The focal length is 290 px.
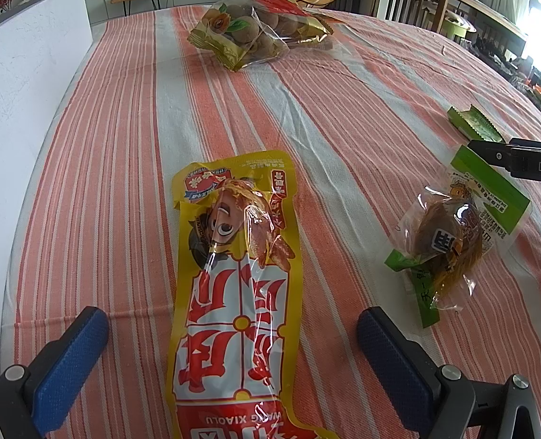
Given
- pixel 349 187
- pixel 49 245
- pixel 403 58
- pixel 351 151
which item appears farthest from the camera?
pixel 403 58

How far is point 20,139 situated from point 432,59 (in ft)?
1.72

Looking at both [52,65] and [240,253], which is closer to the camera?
[240,253]

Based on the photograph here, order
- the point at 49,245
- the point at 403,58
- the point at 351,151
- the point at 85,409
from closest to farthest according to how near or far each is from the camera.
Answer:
the point at 85,409 → the point at 49,245 → the point at 351,151 → the point at 403,58

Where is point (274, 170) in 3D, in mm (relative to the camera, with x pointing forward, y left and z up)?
(146, -2, 25)

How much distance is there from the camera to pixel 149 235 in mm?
130

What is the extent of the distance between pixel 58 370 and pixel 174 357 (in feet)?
0.13

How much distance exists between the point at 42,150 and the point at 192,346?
0.605 feet

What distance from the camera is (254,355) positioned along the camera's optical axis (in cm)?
8.6

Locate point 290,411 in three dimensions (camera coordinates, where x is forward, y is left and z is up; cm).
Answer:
(8.9, -0.9, -6.9)

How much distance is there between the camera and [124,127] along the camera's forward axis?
0.18m

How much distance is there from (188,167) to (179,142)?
0.03 m

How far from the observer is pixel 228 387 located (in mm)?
76

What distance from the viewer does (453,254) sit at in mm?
117

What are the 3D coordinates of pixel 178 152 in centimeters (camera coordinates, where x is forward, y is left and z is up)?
(16.7, 5.4, 4.1)

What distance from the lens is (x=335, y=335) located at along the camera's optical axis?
4.37 inches

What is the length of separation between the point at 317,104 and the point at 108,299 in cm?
19.6

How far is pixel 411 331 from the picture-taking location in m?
0.11

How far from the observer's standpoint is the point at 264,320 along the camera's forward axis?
9.7cm

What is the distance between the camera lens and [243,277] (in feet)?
0.33

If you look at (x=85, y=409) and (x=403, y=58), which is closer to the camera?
(x=85, y=409)

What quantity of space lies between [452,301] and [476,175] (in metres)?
0.09

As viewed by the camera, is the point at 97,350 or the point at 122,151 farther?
the point at 122,151
